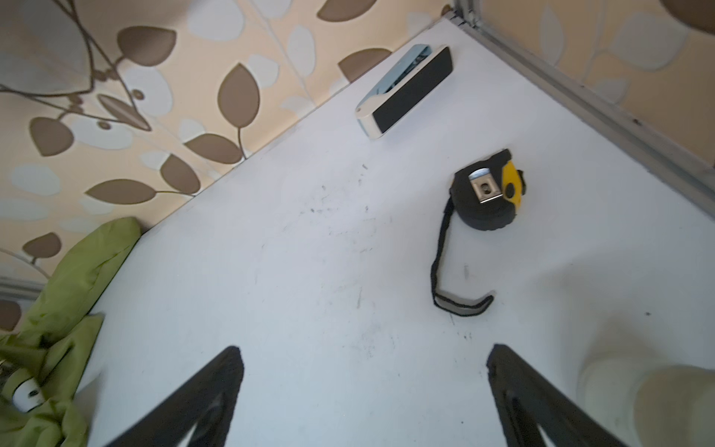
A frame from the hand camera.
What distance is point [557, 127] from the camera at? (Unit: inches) ~10.2 inches
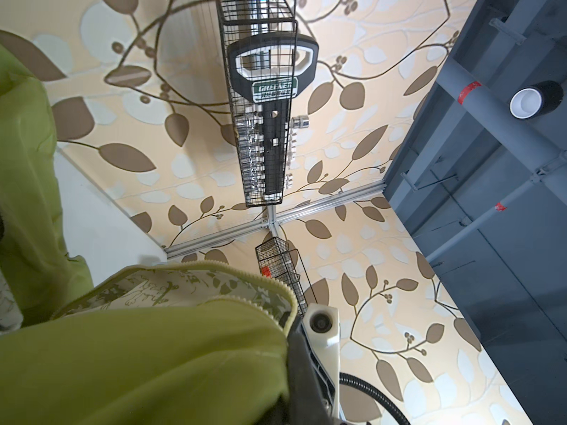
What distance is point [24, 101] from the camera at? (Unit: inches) ~12.9 inches
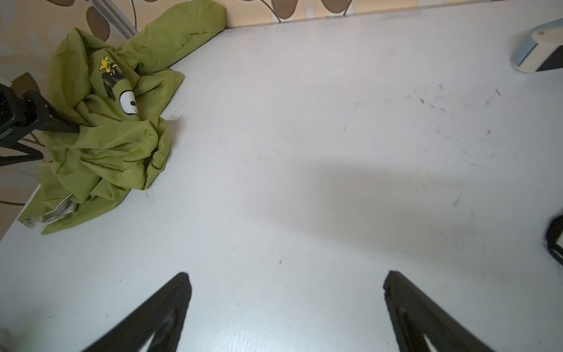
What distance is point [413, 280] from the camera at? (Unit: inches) ~8.9 inches
